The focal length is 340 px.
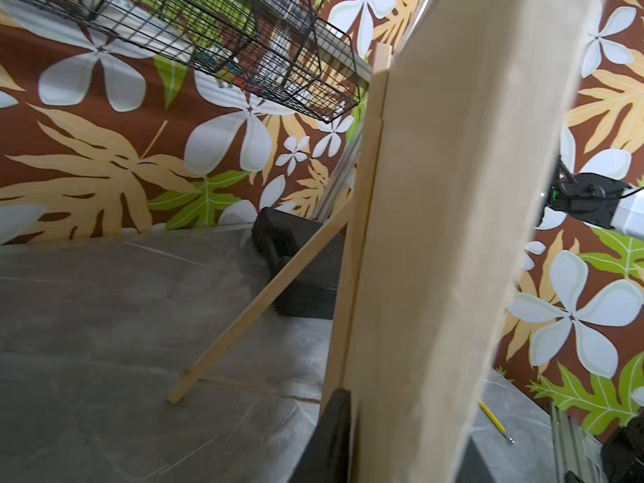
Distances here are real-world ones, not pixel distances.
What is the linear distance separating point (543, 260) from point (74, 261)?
82.3 cm

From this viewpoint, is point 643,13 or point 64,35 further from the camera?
point 643,13

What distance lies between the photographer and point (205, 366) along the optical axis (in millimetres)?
361

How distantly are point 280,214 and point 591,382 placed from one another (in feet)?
2.457

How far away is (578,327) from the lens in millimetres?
675

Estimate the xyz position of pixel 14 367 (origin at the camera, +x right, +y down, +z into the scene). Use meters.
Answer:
(-0.259, 0.100, 0.362)

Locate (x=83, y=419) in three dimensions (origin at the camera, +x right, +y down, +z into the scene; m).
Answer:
(-0.196, 0.140, 0.348)

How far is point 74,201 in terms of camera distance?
1.703ft

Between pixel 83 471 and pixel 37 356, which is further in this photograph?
pixel 37 356

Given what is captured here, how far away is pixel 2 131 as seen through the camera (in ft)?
1.375

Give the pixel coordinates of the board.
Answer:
(457, 228)

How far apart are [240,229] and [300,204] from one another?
24.0 centimetres

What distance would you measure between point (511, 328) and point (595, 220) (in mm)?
466

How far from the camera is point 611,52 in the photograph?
58.5cm

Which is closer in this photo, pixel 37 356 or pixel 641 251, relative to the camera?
pixel 37 356

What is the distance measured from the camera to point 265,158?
0.730 meters

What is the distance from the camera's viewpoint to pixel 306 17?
1.775 ft

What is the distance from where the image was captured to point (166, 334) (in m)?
0.455
